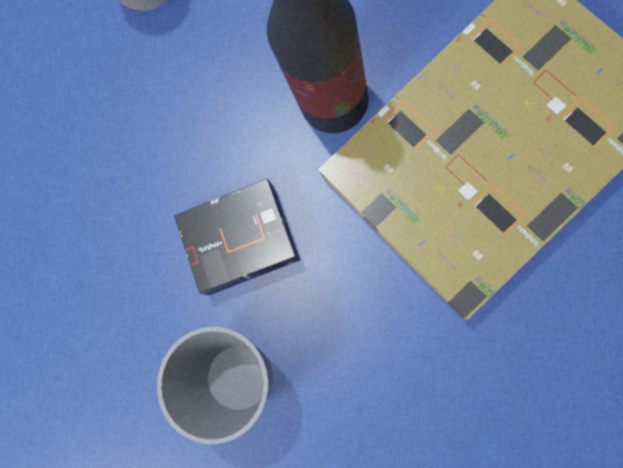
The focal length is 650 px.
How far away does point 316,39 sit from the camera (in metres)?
0.398

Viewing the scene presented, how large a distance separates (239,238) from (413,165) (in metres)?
0.151

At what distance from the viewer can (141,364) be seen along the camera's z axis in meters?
0.548

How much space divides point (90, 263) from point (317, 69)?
0.280 meters

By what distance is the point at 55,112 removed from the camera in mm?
596

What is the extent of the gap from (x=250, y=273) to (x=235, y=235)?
34 millimetres

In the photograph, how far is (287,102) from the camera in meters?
0.565

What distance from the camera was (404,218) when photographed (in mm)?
509

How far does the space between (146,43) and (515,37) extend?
32.5 cm

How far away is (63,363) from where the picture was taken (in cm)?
55.8

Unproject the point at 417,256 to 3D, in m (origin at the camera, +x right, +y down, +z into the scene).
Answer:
(0.082, 0.017, 0.504)

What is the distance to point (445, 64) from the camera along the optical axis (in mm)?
524

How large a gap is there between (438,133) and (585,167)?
11.5 centimetres

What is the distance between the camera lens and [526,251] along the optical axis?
49.2 centimetres

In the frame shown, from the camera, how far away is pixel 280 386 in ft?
1.735

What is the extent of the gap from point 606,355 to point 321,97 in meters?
0.293

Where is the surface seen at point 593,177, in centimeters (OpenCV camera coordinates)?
(21.6, -4.3, 49.3)

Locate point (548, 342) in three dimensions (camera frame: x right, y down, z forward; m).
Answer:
(0.185, 0.084, 0.504)
